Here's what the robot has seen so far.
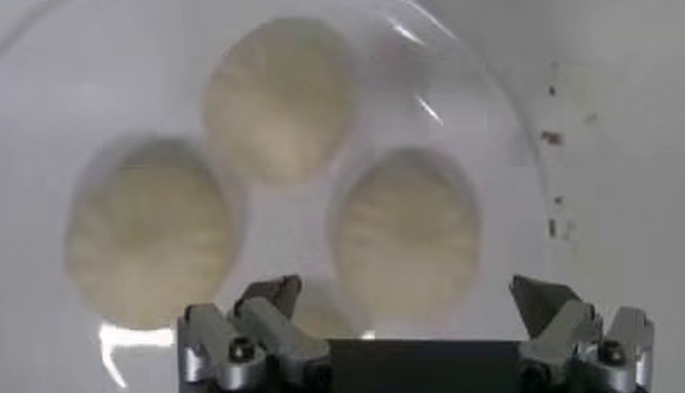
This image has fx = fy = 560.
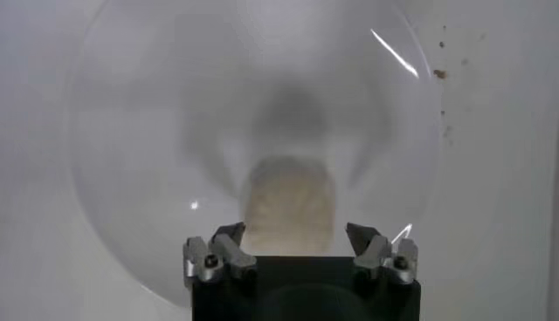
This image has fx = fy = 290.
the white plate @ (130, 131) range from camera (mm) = 235
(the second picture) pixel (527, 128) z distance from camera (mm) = 305
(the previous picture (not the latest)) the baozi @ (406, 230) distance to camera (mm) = 322
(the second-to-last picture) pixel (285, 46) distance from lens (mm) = 304
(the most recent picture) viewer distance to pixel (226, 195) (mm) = 257
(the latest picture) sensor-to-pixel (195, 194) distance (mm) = 252
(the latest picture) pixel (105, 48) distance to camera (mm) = 217
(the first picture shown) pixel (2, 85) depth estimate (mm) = 275
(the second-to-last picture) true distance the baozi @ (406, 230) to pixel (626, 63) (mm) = 182
